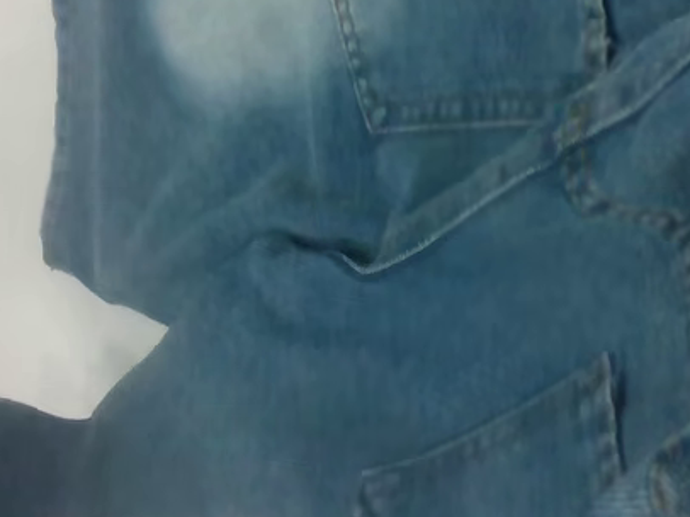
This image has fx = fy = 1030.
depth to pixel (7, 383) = 645 millimetres
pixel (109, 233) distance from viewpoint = 499 millimetres
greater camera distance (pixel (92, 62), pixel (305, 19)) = Pixel (92, 62)
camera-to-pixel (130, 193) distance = 485 millimetres
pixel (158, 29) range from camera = 456 millimetres
